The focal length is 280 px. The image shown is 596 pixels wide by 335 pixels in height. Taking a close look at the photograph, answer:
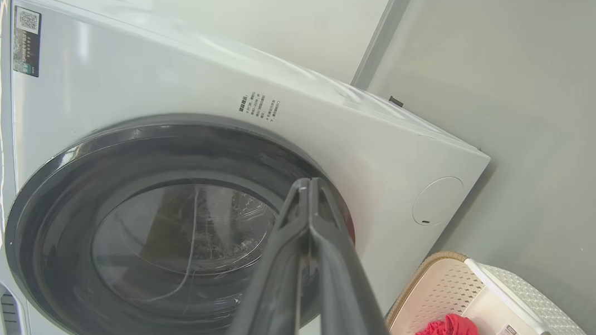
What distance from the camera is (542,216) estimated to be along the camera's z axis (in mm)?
399

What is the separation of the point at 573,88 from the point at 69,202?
743mm

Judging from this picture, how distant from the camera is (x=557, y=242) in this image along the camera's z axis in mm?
369

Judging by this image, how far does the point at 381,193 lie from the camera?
46.3cm

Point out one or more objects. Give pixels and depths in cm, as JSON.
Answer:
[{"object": "basket", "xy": [448, 292], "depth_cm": 45.0}]

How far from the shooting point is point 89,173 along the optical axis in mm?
350

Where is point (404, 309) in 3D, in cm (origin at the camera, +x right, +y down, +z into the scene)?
(18.4, 24.7, 45.4)

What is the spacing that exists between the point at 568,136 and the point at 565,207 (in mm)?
113

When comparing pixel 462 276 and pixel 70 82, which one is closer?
pixel 70 82

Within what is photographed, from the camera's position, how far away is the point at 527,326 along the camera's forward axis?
372 millimetres

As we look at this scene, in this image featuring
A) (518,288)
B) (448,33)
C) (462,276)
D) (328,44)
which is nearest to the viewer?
(518,288)

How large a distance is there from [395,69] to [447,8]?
0.234 m

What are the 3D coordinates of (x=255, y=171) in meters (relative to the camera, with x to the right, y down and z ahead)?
(-0.057, 0.005, 0.384)

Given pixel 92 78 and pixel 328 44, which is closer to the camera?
pixel 92 78

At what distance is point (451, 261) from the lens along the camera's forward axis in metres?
0.394

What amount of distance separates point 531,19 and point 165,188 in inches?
28.50

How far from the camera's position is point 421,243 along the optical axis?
537 mm

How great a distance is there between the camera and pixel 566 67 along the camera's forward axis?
415 mm
